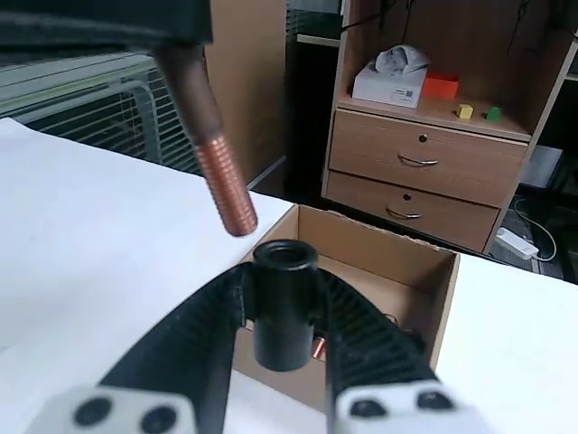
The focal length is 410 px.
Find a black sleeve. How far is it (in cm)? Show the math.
Position in the image: (284, 334)
Edges: (287, 371), (289, 240)
Apparent size = sqrt((289 - 287)**2 + (371 - 240)**2) = 131 px
Real size ~ 4.3 cm
Distance from the camera = focal length * real size / apparent size = 410 * 4.3 / 131 = 13.5 cm
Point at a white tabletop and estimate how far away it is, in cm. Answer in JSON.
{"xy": [81, 208], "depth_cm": 45.4}
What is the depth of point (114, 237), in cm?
41.6
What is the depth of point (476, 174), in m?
1.102
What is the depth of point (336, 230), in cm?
38.9
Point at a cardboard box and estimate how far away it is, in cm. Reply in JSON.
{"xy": [370, 244], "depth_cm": 38.0}
